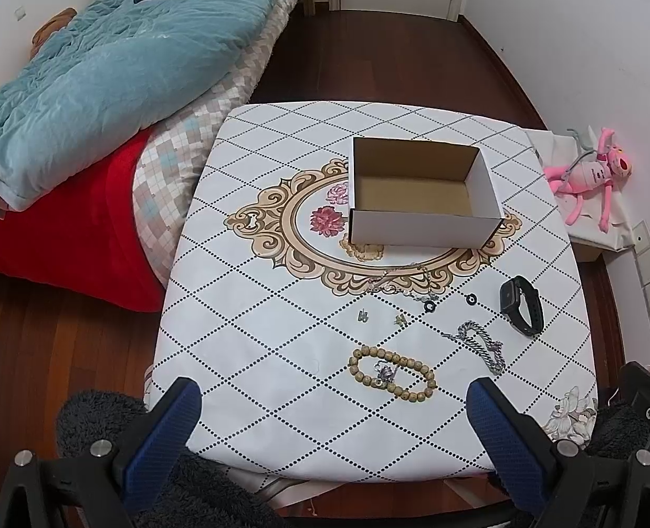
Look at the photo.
Q1. Depth order question: does the patterned table at 277,349 come after the spot at pixel 224,55 going away from the camera?
A1. no

Q2. How far off is the empty cardboard box at 421,192 from whoever took this picture? Reply in plain English.
A2. The depth is 42.2 cm.

Q3. Checking: how far is the blue quilt at 119,50 from my camera right now? Reply in plain English.
A3. 38.9 cm from the camera.

Q4. Quick check: how far is the blue quilt at 119,50 from the empty cardboard box at 421,192? Reply in plain English.
A4. Estimated: 57.2 cm.

